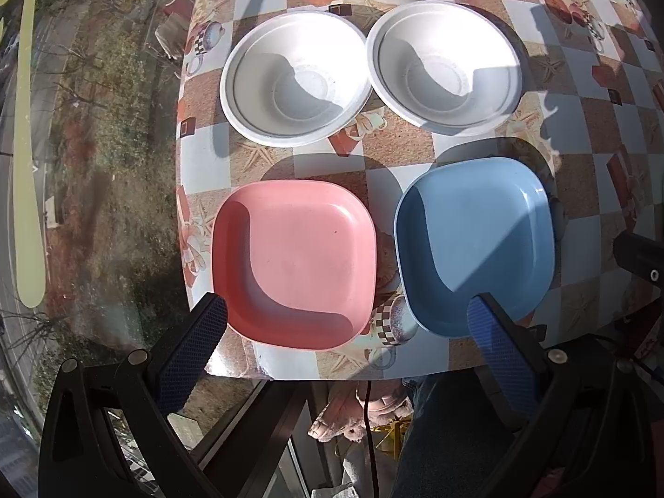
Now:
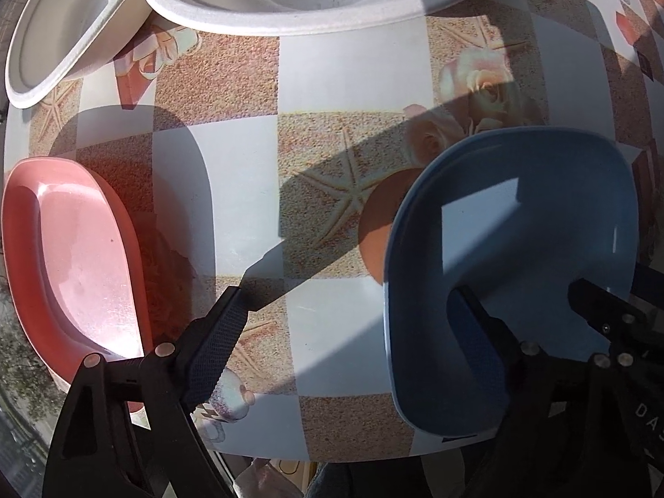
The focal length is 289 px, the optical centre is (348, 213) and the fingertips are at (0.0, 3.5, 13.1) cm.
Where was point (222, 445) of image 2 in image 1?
[390, 370]
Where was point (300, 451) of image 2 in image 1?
[444, 361]
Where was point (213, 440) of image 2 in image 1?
[384, 367]
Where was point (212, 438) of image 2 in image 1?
[384, 365]
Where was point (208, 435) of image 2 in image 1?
[382, 363]
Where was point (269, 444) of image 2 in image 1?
[423, 360]
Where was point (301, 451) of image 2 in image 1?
[444, 360]
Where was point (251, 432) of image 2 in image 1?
[415, 351]
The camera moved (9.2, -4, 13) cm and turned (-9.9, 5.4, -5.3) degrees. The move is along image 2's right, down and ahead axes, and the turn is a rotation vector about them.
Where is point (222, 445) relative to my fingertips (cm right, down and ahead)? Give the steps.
In image 1: (390, 370)
Lens distortion: too large to triangulate
Estimated depth ≈ 13.7 cm
Right of the camera ≈ -8.7 cm
Down from the camera ≈ 16.1 cm
From the fingertips = (right, down, depth) − fingertips = (-8.7, 16.1, 13.7) − (0.0, 3.5, 13.1) = (-8.7, 12.6, 0.6) cm
Would the fingertips close on that exact spot? no
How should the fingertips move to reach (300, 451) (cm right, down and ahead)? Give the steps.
In image 1: (444, 361)
Lens distortion: too large to triangulate
Estimated depth ≈ 13.9 cm
Right of the camera ≈ -3.1 cm
Down from the camera ≈ 15.6 cm
From the fingertips = (right, down, depth) − fingertips = (-3.1, 15.6, 13.9) − (0.0, 3.5, 13.1) = (-3.1, 12.1, 0.8) cm
Would the fingertips close on that exact spot? no
